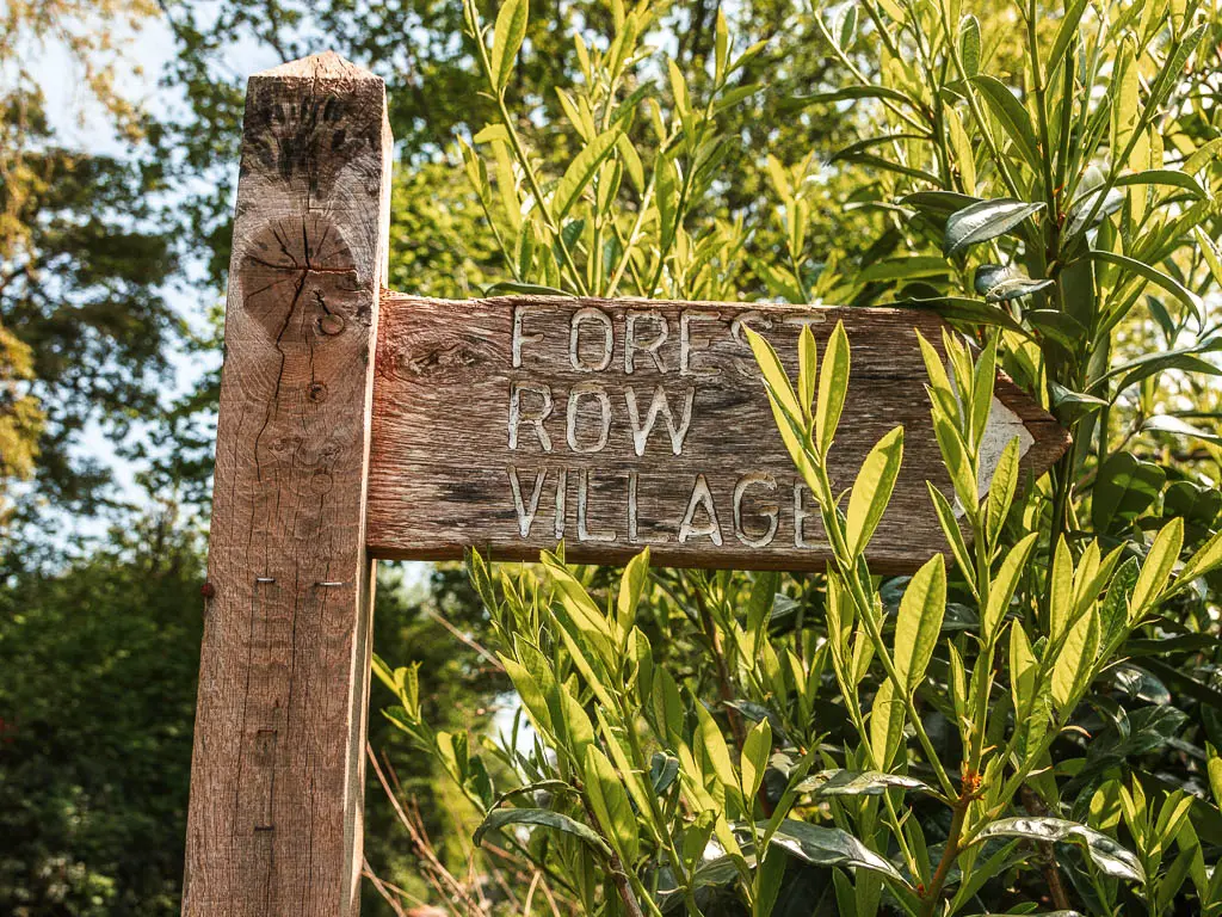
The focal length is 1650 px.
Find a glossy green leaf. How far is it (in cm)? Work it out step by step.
Pixel: (1071, 835)
Edge pixels: (985, 825), (1140, 863)
Size in pixels = √((1140 - 985)² + (863 - 825)²) = 160 px
Actual size ≈ 9.6 cm
Depth = focal length · actual size / size in pixels = 1650 · 9.6 / 160 = 99.0 cm
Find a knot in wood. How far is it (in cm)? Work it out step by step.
Pixel: (300, 278)
Edge pixels: (266, 222), (333, 334)
Size in pixels = √((333 - 266)² + (334 - 222)²) = 131 px
Actual size ≈ 9.3 cm
Depth = focal length · actual size / size in pixels = 1650 · 9.3 / 131 = 117.1 cm
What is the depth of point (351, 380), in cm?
117.5
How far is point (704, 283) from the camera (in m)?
1.573
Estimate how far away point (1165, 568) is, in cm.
94.7
